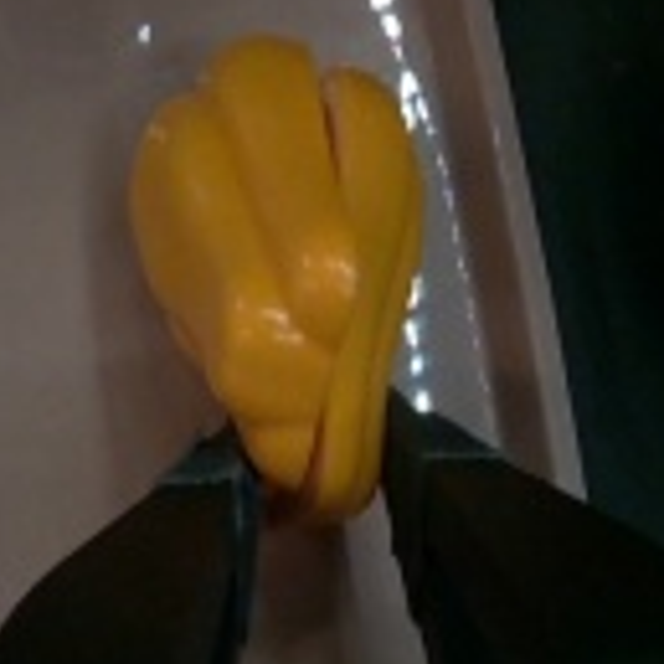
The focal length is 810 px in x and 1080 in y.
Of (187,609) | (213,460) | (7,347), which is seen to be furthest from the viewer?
(7,347)

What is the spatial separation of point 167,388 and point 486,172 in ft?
0.250

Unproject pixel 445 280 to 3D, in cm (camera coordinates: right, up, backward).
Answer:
(2.4, 0.8, -17.9)

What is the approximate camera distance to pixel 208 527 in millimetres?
99

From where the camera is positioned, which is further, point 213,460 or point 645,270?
point 645,270

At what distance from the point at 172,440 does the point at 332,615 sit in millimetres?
42

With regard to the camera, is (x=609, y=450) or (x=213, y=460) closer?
(x=213, y=460)

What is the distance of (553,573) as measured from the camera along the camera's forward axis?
0.287 ft

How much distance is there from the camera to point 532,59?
0.616 feet

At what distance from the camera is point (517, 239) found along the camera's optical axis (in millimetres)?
173

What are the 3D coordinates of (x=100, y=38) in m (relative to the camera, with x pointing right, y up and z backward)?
(-0.050, 0.048, -0.173)

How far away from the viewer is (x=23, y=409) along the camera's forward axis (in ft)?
0.523

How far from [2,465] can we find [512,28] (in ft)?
0.433

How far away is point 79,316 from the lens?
0.539 feet

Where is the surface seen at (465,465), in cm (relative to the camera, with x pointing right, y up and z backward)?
(1.9, -1.4, -11.5)

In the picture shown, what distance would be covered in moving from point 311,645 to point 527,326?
0.067 m

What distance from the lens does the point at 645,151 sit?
191mm

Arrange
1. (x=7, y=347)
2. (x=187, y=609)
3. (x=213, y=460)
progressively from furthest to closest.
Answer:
1. (x=7, y=347)
2. (x=213, y=460)
3. (x=187, y=609)

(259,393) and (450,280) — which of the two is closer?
(259,393)

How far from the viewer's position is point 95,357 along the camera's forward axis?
163 millimetres

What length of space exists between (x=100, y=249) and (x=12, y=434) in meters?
0.034

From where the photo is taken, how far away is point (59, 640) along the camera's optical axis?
0.076 m

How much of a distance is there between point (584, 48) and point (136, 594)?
150mm
